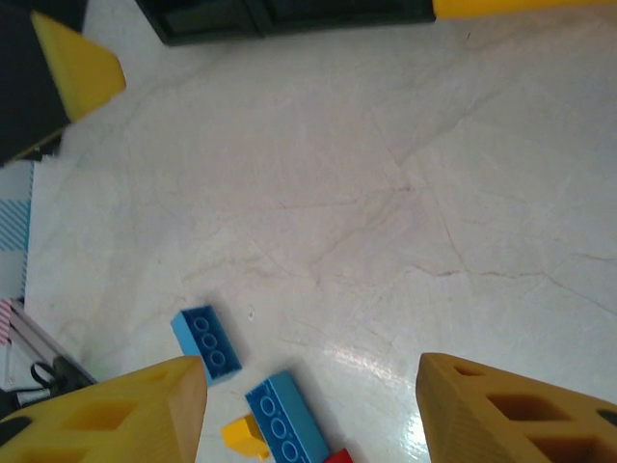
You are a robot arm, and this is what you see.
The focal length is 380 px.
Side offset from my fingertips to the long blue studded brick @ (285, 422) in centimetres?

left by 1.4 cm

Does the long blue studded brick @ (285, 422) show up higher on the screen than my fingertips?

no

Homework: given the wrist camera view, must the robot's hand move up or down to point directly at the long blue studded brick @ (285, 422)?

down

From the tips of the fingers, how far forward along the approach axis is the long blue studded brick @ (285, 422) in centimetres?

~10.5 cm

